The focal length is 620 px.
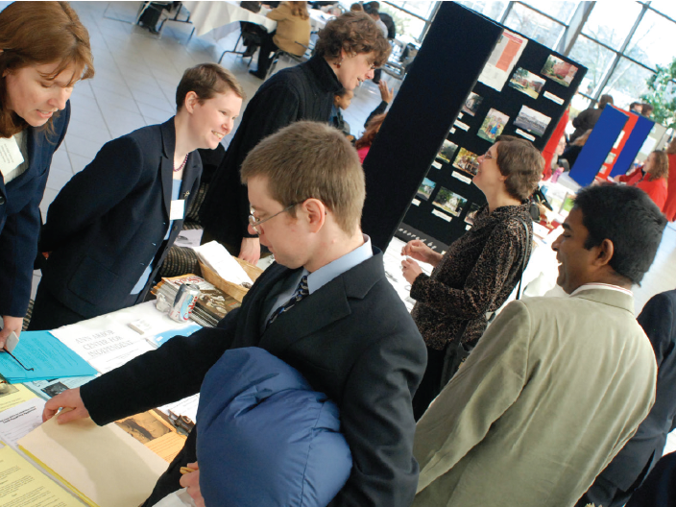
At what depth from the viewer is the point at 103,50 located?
801 centimetres

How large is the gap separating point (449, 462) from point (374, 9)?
880cm

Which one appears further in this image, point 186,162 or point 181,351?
point 186,162

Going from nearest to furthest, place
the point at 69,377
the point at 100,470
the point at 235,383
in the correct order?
1. the point at 235,383
2. the point at 100,470
3. the point at 69,377

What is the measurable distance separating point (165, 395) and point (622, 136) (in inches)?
360

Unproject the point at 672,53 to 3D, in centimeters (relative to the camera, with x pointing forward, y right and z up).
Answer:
(1438, 768, 460)

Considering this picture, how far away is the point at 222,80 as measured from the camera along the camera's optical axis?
6.75ft

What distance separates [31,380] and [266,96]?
1.55 m

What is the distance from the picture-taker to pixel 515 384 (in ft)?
4.78

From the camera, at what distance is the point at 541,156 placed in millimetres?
2567

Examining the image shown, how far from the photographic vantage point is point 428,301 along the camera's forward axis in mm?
2451

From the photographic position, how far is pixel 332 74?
277 cm

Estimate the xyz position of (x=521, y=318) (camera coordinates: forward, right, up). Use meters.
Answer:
(1.44, 0.42, -0.15)

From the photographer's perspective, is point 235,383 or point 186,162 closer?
point 235,383

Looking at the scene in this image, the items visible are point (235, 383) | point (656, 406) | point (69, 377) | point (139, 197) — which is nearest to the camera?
point (235, 383)

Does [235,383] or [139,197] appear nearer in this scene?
[235,383]

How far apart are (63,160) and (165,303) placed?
10.1ft

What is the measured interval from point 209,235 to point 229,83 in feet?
3.47

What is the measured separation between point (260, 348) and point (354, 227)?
27cm

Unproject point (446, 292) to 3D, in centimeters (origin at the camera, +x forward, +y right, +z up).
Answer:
(239, 42, -15)

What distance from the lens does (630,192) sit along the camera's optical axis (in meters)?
1.68

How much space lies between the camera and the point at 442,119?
3.04m

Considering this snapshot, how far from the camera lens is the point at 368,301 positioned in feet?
3.42
